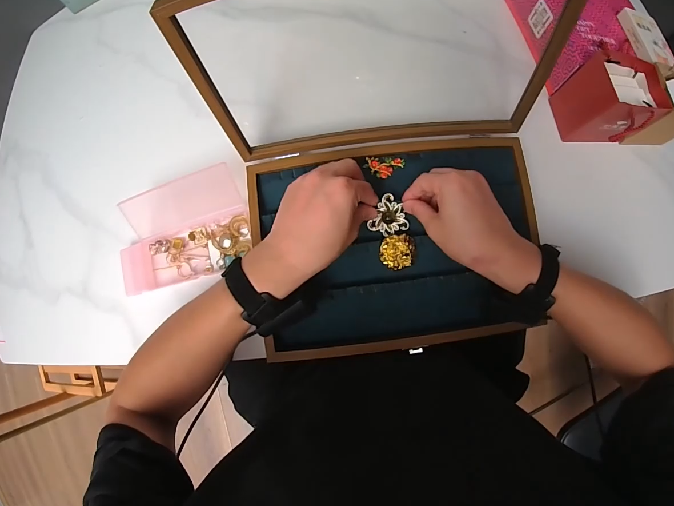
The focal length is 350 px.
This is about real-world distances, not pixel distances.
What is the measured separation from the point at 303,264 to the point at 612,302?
1.007 feet

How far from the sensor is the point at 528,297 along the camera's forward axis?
1.142ft

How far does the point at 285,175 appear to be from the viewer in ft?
1.407

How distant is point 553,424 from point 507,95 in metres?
1.128

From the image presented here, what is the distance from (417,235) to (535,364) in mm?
964

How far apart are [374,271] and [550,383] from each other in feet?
3.458

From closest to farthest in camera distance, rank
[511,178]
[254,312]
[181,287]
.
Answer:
[254,312]
[511,178]
[181,287]

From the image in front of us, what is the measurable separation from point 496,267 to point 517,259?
0.072ft

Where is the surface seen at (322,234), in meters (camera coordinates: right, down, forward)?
(-0.013, -0.017, 0.321)

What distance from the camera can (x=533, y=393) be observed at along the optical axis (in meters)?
1.012

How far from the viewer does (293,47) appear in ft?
1.460

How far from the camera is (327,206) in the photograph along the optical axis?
1.048 ft

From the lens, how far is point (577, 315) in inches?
10.70

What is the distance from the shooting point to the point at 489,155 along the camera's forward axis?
0.405m

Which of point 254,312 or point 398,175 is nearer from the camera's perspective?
point 254,312

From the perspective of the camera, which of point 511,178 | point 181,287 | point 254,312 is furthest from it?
point 181,287

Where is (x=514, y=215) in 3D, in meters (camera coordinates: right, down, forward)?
(0.226, -0.051, 0.409)

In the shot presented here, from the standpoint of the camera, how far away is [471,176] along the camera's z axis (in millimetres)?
324

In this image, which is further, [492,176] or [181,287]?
[181,287]

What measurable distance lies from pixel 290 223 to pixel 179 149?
26.6cm

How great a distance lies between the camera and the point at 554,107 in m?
0.416

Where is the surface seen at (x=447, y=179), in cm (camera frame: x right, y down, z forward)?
(10.7, -7.2, 32.6)
